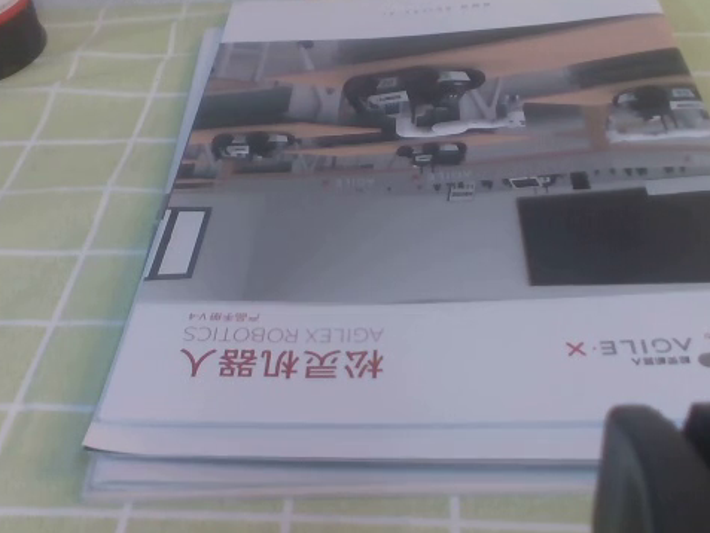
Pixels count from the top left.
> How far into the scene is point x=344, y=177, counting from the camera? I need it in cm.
35.9 cm
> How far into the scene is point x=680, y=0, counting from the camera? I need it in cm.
47.7 cm
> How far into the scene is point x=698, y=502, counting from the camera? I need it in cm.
9.1 cm
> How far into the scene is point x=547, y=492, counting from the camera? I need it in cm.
25.3 cm
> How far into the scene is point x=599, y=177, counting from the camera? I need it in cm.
34.7 cm
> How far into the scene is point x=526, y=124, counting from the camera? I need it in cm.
37.8 cm
